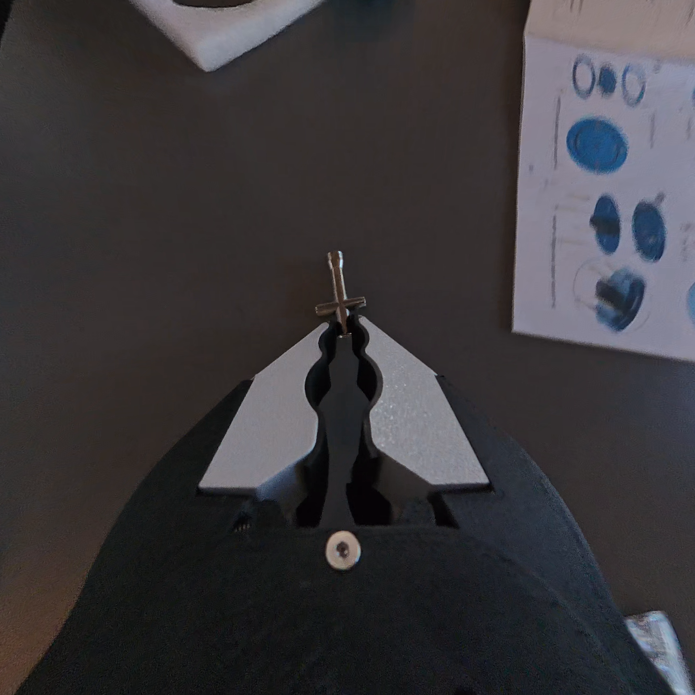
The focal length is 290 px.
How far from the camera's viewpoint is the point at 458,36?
19.7cm

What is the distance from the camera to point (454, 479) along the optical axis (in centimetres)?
6.5

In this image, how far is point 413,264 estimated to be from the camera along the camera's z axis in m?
0.166

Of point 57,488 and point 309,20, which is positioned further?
point 309,20

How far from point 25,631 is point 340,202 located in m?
0.250

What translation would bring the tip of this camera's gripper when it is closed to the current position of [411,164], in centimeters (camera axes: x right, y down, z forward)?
(4.1, -9.8, 2.4)

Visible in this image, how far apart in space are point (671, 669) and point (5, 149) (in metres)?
0.423

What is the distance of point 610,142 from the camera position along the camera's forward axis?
0.609 feet

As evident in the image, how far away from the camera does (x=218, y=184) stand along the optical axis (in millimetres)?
169

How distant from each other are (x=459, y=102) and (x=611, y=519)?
0.836ft

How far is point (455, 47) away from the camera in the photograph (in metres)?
0.195

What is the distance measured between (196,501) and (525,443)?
0.154 metres

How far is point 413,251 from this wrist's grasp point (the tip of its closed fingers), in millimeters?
60

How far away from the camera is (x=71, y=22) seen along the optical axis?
18.5 cm

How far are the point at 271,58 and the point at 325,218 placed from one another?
118 millimetres

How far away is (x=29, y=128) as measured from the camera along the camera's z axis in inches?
6.70

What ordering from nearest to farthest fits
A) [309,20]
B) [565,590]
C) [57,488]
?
[565,590] → [57,488] → [309,20]

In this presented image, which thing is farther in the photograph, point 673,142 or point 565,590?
point 673,142

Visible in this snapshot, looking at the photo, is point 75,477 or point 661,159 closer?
point 75,477

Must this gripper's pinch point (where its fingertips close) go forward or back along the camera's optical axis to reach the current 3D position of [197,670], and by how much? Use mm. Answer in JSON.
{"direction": "back", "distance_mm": 115}

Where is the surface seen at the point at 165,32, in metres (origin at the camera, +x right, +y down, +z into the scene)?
(-0.113, -0.196, 0.181)

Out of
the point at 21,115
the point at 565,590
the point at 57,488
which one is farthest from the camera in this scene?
the point at 21,115

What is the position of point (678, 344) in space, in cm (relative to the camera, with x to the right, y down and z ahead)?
(18.7, -0.2, 16.5)

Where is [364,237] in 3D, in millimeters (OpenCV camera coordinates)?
(10, -63, 168)

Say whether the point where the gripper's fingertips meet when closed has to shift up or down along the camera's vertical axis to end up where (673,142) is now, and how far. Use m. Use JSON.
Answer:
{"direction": "up", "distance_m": 0.119}

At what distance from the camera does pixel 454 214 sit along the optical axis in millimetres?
173

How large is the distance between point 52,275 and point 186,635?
192 millimetres
